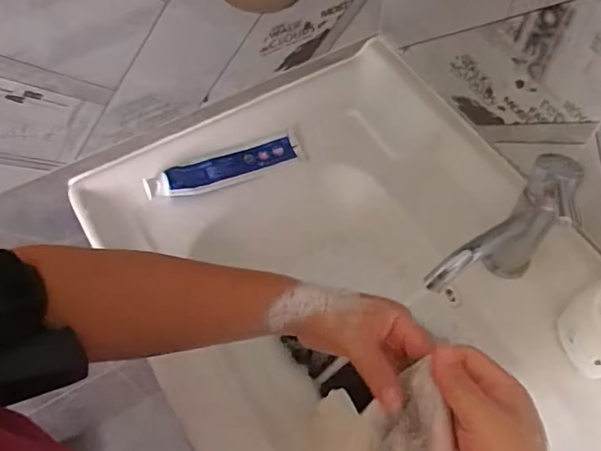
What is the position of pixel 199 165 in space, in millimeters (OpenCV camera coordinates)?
(-131, -79, 700)

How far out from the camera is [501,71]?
1.972 ft

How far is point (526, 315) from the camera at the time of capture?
63.6 centimetres

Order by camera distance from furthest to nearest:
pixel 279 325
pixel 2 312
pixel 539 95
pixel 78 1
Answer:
1. pixel 539 95
2. pixel 78 1
3. pixel 279 325
4. pixel 2 312

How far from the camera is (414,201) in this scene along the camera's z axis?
71.3cm

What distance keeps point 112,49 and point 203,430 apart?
0.407m

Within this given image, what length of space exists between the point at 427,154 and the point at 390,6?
8.31 inches

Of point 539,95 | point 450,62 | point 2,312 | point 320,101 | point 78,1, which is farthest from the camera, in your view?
point 320,101

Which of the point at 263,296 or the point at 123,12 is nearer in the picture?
the point at 263,296

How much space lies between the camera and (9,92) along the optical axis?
545 millimetres

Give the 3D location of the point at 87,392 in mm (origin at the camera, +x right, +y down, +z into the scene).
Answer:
(-435, 341, 1101)

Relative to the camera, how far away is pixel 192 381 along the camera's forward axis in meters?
0.575

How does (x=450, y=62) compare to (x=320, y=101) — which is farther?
(x=320, y=101)

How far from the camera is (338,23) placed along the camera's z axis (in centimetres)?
72.0

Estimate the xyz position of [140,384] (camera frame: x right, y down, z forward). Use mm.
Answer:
(-373, 370, 1254)

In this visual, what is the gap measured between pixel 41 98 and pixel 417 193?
0.459 meters

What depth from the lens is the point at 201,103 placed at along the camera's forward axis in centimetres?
69.9

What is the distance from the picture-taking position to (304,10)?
670mm

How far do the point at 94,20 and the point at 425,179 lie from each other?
429mm

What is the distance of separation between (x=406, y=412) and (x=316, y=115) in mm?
498

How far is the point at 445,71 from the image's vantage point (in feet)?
2.235

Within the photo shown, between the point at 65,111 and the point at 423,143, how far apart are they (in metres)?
0.439

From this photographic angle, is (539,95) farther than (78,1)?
Yes
